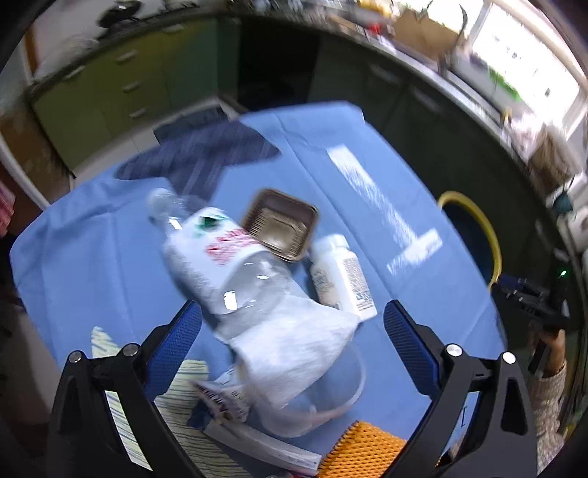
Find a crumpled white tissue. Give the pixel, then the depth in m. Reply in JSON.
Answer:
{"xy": [294, 342], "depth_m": 0.140}

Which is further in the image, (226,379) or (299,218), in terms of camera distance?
(299,218)

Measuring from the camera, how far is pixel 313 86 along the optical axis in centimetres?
84.9

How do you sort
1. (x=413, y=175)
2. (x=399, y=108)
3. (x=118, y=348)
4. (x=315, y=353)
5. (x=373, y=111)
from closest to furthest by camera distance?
1. (x=315, y=353)
2. (x=118, y=348)
3. (x=413, y=175)
4. (x=399, y=108)
5. (x=373, y=111)

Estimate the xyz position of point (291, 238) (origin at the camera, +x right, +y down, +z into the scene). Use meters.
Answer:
(-0.001, -0.002, 0.240)

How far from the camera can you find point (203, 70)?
1.160 m

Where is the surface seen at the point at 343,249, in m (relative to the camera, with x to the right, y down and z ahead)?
(0.050, 0.008, 0.214)

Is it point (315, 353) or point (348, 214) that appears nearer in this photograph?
point (315, 353)

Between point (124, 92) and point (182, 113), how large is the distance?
0.531m

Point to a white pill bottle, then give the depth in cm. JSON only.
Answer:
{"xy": [341, 279], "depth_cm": 19.4}

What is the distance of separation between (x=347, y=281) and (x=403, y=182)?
0.224m

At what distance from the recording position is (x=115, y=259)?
205 mm

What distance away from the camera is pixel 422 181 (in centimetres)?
74.5

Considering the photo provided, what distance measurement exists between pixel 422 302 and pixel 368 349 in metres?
0.096

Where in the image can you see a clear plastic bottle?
(224, 257)

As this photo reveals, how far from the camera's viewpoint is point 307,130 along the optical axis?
32.2 centimetres

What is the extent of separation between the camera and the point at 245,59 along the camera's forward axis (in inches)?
39.56

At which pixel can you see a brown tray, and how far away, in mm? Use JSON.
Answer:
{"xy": [281, 224], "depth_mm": 243}

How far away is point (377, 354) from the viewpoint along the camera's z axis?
0.209 metres

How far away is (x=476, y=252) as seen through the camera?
42.7 cm

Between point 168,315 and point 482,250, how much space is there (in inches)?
24.87
